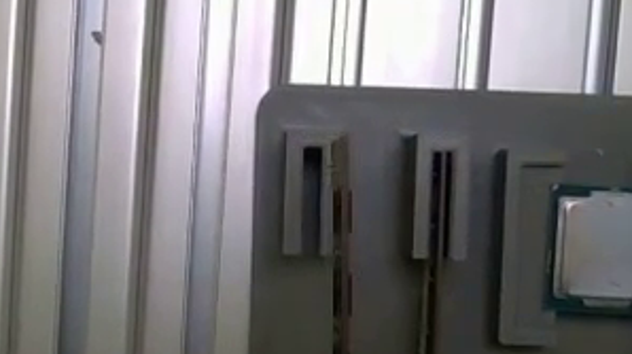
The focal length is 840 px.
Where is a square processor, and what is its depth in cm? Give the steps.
Location: (609, 232)
Edges: (607, 312), (614, 189)
Size in the image = √((614 − 607)² + (312 − 189)²) = 123 px
Physical size ≈ 3.6 cm
Distance = focal length × physical size / size in the image = 840 × 3.6 / 123 = 24.6 cm
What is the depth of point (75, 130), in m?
0.258
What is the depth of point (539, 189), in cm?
24.4
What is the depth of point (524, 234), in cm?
24.5
